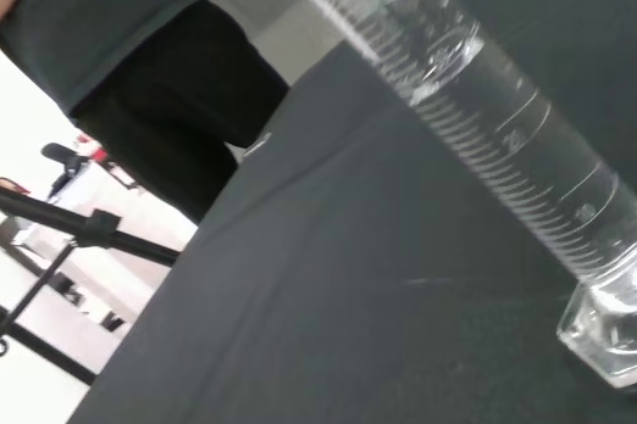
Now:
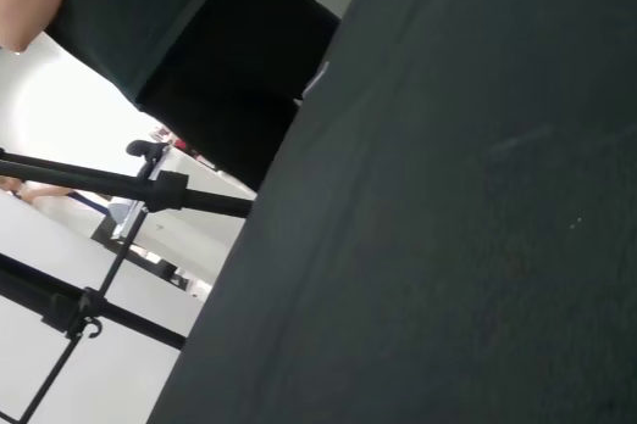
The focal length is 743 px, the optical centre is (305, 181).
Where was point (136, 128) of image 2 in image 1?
[57, 132]
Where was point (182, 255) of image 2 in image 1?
[84, 273]
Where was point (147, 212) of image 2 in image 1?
[75, 246]
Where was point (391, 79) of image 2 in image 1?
[326, 178]
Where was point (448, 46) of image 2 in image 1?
[380, 168]
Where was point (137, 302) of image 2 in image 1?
[29, 315]
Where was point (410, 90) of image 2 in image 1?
[342, 197]
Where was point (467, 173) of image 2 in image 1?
[378, 294]
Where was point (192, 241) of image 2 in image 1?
[97, 262]
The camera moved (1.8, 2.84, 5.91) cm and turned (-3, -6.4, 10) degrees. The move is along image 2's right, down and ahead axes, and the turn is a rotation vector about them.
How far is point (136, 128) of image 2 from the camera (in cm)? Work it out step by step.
In image 1: (57, 132)
Lens distortion: small
With the camera's turn undone = (57, 132) rotated by (3, 6.4, -10) degrees = (137, 131)
Parallax in y = 131 − 128 = 3 px, too small to triangulate
Depth ≈ 706.4 cm
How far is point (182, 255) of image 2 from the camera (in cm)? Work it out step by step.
In image 1: (84, 273)
Lens distortion: small
With the camera's turn undone = (84, 273) rotated by (3, 6.4, -10) degrees = (188, 261)
Parallax in x = 188 − 182 = 6 px, too small to triangulate
Depth ≈ 268.8 cm
